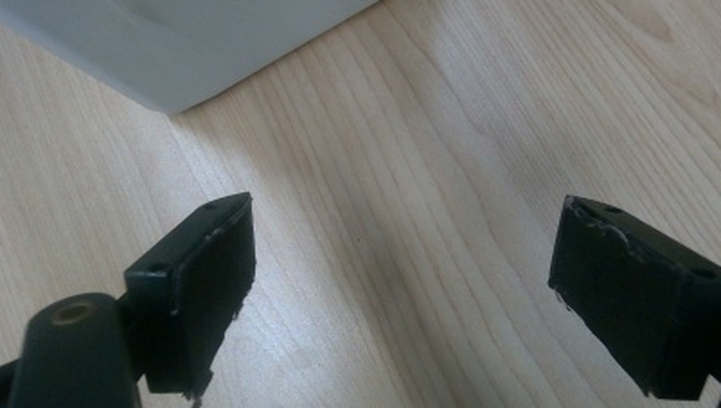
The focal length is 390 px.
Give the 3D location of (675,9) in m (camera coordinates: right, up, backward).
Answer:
(0.141, 0.087, -0.171)

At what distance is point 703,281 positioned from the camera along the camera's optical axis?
61 millimetres

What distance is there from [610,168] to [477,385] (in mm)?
106

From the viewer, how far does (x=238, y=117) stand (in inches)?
6.76

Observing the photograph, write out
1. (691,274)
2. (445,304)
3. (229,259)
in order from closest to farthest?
(691,274), (229,259), (445,304)

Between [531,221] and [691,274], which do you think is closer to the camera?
[691,274]

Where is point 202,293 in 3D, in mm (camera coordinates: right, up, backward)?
(-29, -17, -73)

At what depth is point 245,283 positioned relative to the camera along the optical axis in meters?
0.09

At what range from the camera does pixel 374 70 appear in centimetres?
17.2

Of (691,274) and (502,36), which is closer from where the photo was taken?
(691,274)

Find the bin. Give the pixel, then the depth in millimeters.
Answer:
(191, 38), 128 millimeters

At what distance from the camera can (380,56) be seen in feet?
0.57

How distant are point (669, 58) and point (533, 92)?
0.206 ft

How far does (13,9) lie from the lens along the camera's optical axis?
91mm

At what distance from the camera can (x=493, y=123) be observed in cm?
16.7

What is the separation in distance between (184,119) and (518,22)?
6.12 inches

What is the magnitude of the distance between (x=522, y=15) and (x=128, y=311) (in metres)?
0.19

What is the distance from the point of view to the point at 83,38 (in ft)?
0.35
